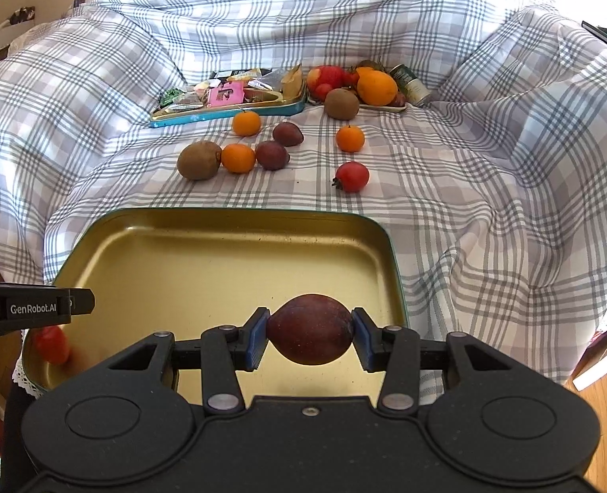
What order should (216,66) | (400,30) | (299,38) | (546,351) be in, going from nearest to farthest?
(546,351) < (400,30) < (299,38) < (216,66)

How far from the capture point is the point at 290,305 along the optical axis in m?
0.13

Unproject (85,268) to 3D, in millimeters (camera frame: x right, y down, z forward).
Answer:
(-232, 23, 252)

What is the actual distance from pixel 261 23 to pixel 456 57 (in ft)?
1.32

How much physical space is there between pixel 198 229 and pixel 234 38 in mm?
480

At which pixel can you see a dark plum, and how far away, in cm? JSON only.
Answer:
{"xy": [310, 328], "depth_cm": 11.8}

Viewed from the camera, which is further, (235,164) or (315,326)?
(235,164)

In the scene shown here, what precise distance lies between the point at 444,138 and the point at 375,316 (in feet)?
1.15

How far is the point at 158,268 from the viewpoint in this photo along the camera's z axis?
0.867 ft

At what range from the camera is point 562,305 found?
218 mm

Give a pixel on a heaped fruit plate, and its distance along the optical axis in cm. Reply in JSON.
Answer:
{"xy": [383, 108], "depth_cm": 48.4}

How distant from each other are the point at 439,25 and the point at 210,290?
61.9 centimetres

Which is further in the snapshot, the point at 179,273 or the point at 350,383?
the point at 179,273

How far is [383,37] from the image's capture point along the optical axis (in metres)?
0.48

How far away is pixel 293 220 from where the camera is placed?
10.96 inches

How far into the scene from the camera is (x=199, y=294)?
9.67 inches

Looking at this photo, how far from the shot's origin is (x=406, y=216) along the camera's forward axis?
11.14 inches

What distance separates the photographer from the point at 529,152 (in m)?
0.30

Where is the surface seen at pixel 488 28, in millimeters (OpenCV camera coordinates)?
(354, -425, 368)
